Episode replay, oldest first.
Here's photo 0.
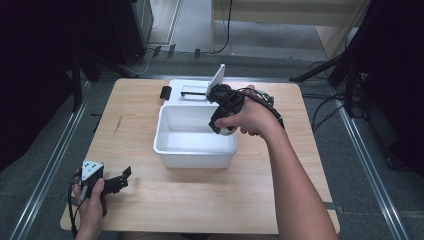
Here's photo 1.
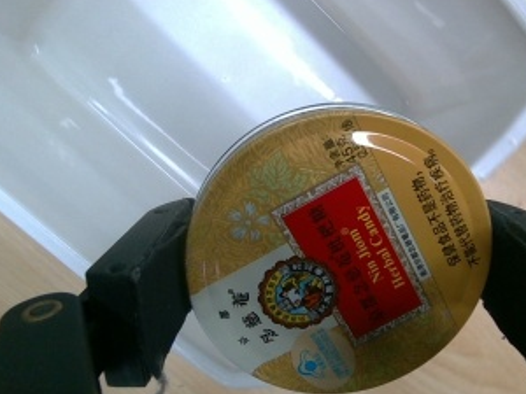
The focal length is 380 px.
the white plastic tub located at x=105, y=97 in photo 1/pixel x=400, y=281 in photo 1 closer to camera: pixel x=400, y=281 in photo 1
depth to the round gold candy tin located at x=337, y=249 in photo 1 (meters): 0.071
